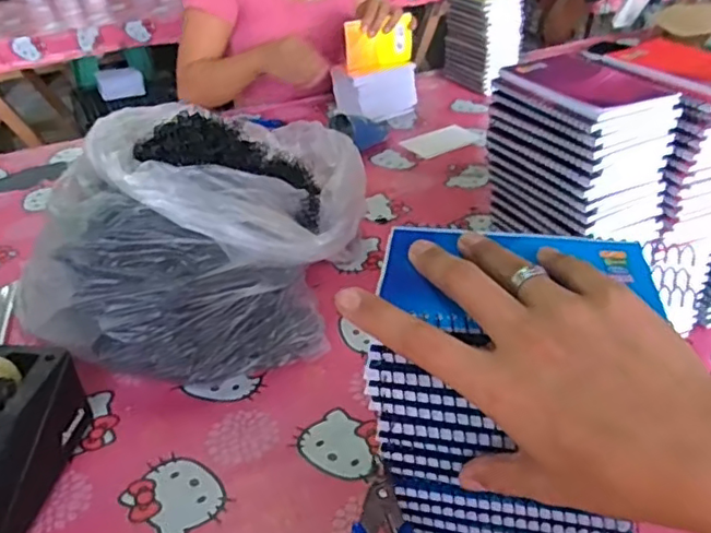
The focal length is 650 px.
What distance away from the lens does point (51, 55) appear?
83.65 inches

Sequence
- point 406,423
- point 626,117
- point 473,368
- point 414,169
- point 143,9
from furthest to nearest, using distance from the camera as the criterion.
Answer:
point 143,9 > point 414,169 > point 626,117 > point 406,423 > point 473,368

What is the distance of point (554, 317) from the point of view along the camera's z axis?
0.271 meters

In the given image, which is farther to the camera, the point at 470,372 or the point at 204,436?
the point at 204,436

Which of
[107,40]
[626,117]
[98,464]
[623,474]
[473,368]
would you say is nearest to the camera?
[623,474]

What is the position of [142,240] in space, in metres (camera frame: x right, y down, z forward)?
(-0.206, -0.025, 0.624)

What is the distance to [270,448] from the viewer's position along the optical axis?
1.993 ft

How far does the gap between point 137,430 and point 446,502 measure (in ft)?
1.260

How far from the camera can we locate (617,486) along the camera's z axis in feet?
0.820

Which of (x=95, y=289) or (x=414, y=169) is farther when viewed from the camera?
(x=414, y=169)

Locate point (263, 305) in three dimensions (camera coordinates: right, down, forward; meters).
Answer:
(-0.099, 0.042, 0.695)

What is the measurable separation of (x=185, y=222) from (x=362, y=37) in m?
0.719

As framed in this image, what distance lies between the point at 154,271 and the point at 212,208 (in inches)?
3.28

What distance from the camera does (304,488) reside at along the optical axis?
56.9 centimetres

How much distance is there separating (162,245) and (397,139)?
0.671m

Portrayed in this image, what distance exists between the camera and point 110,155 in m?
0.625

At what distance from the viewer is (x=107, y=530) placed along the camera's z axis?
1.773 feet

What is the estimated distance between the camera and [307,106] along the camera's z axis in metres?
1.364

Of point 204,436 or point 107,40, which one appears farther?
point 107,40

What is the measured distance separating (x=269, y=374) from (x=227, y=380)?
0.144 feet

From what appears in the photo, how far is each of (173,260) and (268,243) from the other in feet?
0.318

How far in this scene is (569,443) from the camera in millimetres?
256

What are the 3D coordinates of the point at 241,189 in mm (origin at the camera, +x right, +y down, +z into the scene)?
(-119, -81, 679)
